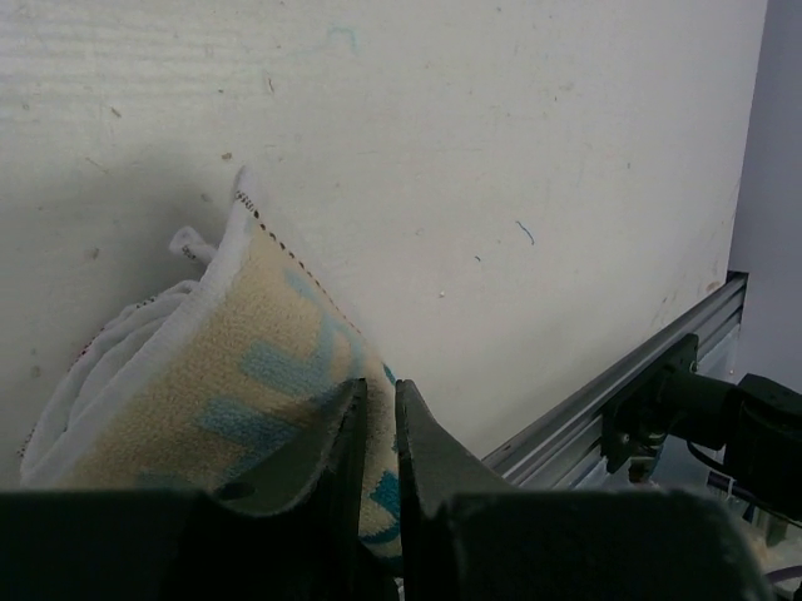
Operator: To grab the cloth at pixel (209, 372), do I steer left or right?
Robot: I'm going with left.
